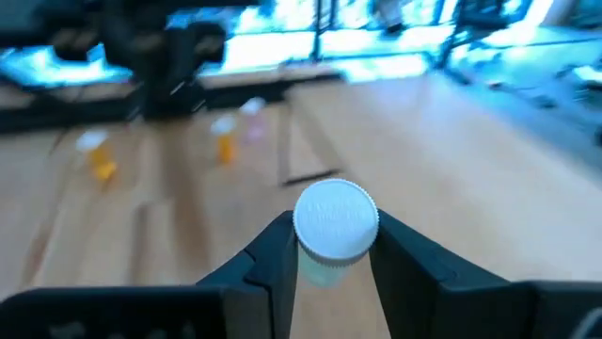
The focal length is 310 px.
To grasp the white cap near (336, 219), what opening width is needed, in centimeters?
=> Maybe 2.5 centimeters.
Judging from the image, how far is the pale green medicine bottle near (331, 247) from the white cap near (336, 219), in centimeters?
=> They're about 0.8 centimeters apart.
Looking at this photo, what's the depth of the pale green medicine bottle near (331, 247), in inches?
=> Estimated at 3.4 inches.
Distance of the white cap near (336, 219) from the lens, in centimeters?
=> Estimated at 8.9 centimeters.
